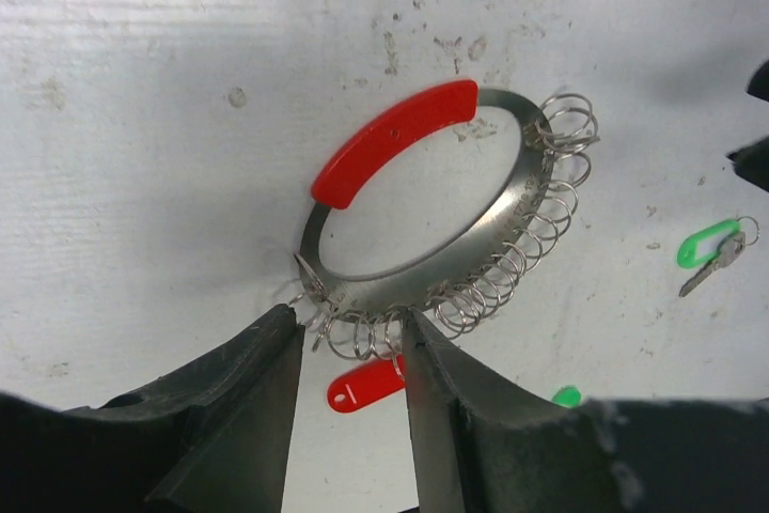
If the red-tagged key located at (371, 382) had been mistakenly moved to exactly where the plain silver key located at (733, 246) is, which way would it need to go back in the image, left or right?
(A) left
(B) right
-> (A) left
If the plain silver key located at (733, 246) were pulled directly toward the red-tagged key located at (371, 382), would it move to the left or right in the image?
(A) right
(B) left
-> (B) left
